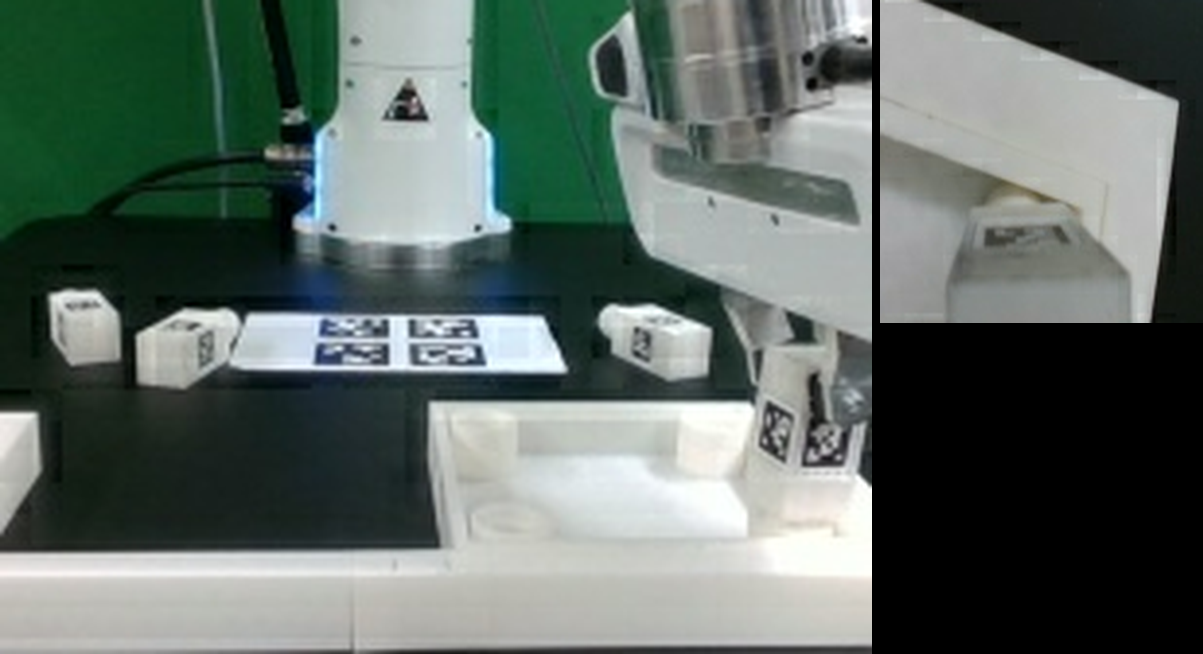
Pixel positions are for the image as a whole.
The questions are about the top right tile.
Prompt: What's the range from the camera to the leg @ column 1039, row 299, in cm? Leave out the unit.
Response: 6.4

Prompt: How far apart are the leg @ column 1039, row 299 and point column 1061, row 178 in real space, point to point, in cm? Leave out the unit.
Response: 7.1

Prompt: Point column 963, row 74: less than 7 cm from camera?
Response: no

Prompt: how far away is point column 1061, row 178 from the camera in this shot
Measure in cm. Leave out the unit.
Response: 13.4

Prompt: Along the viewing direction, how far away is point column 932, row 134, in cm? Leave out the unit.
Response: 12.8

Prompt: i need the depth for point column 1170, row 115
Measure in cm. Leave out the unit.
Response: 13.9

